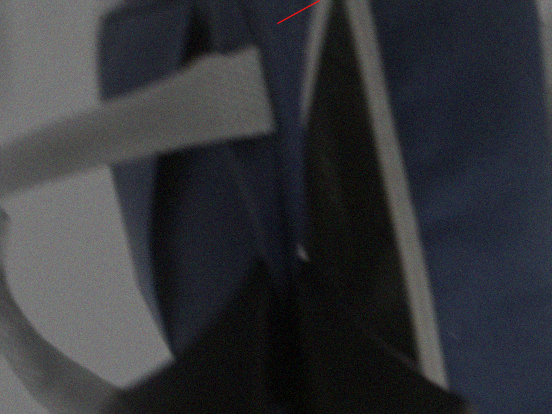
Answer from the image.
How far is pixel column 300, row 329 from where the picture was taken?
Approximately 87 mm
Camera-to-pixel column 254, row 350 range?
Approximately 73 mm
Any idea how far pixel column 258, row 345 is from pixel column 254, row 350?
Approximately 2 mm
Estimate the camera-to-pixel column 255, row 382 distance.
Approximately 62 mm
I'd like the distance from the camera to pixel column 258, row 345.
Approximately 75 mm
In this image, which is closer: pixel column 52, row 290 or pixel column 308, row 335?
Pixel column 308, row 335
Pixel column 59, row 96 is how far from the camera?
Approximately 200 mm
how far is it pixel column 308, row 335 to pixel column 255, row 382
Approximately 20 mm
